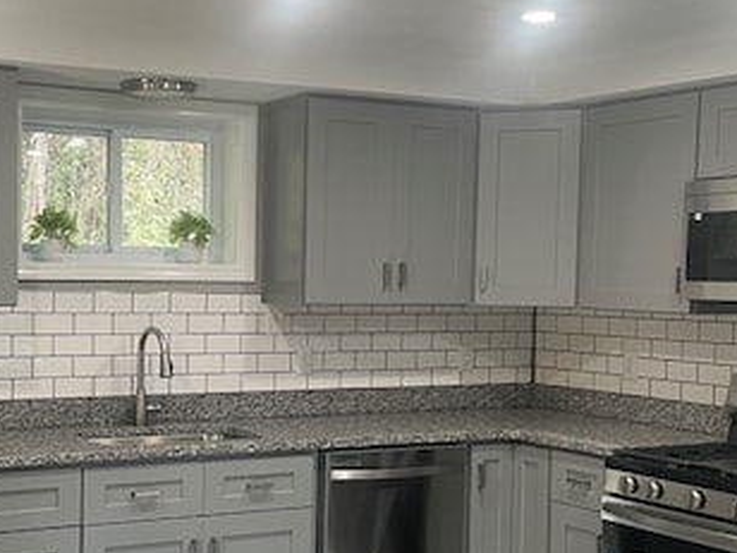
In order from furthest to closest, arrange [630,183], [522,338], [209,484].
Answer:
[522,338] > [630,183] > [209,484]

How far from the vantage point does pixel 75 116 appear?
426 cm

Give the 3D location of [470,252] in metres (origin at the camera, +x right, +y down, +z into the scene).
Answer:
(0.41, -0.09, 4.78)

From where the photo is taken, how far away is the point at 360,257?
449cm

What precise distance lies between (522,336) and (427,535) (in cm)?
135

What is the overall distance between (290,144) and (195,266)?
60 cm

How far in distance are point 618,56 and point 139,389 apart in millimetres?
2149

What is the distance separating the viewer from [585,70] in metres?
4.56

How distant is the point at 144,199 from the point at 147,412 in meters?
0.85

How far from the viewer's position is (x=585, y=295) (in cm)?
466

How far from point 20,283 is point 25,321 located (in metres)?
0.14

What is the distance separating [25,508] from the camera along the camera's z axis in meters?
3.45

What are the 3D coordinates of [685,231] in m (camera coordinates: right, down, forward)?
(1.11, -0.15, 4.26)

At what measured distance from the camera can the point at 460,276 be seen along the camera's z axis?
4.76 m

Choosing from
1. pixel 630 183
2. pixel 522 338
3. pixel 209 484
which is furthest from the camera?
pixel 522 338

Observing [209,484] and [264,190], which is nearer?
[209,484]

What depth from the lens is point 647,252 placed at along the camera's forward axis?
4429 mm

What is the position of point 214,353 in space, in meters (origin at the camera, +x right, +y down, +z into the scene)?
(-0.62, 0.31, 4.53)

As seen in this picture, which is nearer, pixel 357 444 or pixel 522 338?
pixel 357 444

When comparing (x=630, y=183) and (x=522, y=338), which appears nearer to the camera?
(x=630, y=183)

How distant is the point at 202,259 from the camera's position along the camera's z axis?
4537 mm

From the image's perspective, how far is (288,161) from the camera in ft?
14.6

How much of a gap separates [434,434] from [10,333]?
1613mm
